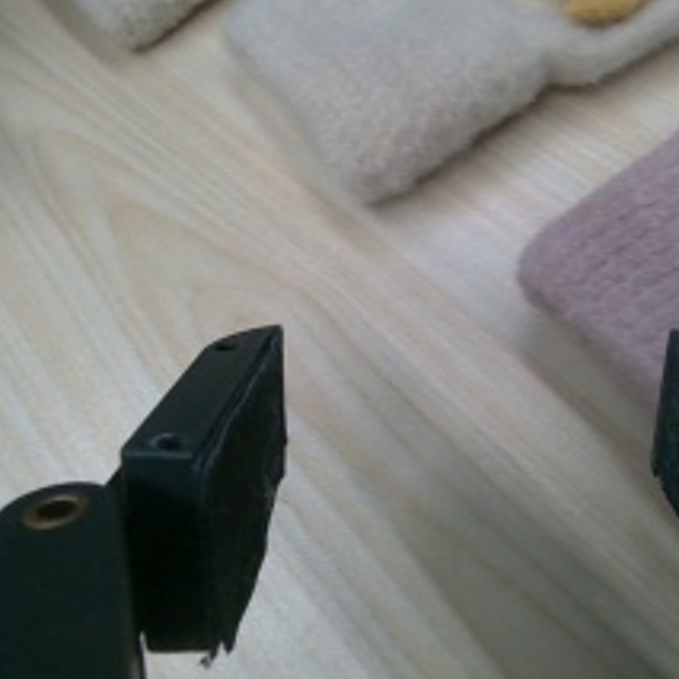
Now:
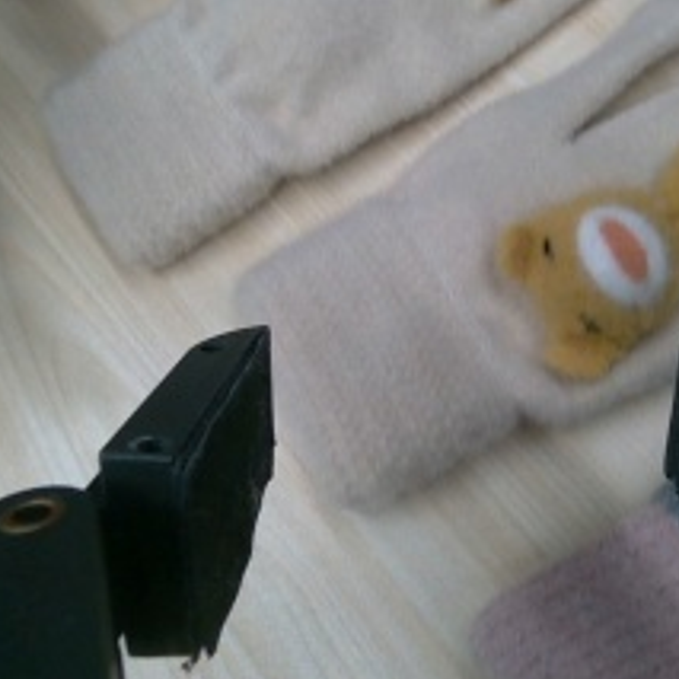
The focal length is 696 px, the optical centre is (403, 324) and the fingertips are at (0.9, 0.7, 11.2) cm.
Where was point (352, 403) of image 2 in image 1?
[357, 72]
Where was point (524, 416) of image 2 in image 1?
[550, 64]
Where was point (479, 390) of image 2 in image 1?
[498, 42]
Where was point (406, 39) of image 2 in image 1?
out of view
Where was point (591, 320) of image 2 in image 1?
out of view
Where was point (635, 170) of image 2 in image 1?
out of view
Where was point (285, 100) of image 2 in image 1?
out of view
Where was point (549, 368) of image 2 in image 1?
[574, 14]
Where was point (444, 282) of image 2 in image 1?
out of view
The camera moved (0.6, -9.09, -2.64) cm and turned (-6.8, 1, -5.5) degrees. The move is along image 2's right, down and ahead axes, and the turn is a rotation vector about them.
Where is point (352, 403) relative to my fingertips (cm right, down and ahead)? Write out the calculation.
In image 1: (357, 72)
Lens distortion: small
Corrected for the turn = (357, 72) rotated by (6.8, -1, 5.5) degrees = (372, -30)
Parallax in y = -30 − 403 = -433 px
Pixels from centre = -30 − 324 = -354 px
Depth = (focal length × move down − pixels from centre × move ahead) / parallax = (696 × (-9.09) − (-354) × (-2.64)) / (-433) = (-6326.64 − 934.56) / (-433) = -7261.2 / (-433) = 16.8 cm
Right of the camera = (x − centre x) × depth / focal length = (352 − 403) × 16.8 / 696 = -1.2 cm
Down from the camera = (y − centre y) × depth / focal length = (403 − 324) × 16.8 / 696 = 1.9 cm
From the fingertips = (right, down, depth) − fingertips = (-1.2, 1.9, 16.8) − (0.9, 0.7, 11.2) = (-2.1, 1.2, 5.6) cm
Between the fingers? no
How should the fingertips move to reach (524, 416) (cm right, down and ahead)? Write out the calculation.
In image 1: (550, 64)
Lens distortion: small
Corrected for the turn = (550, 64) rotated by (6.8, -1, 5.5) degrees = (574, -18)
Parallax in y = -18 − 416 = -434 px
Pixels from centre = -18 − 324 = -342 px
Depth = (focal length × move down − pixels from centre × move ahead) / parallax = (696 × (-9.09) − (-342) × (-2.64)) / (-434) = (-6326.64 − 902.88) / (-434) = -7229.52 / (-434) = 16.7 cm
Right of the camera = (x − centre x) × depth / focal length = (524 − 403) × 16.7 / 696 = 2.9 cm
Down from the camera = (y − centre y) × depth / focal length = (416 − 324) × 16.7 / 696 = 2.2 cm
From the fingertips = (right, down, depth) − fingertips = (2.9, 2.2, 16.7) − (0.9, 0.7, 11.2) = (2.0, 1.5, 5.5) cm
Between the fingers? no
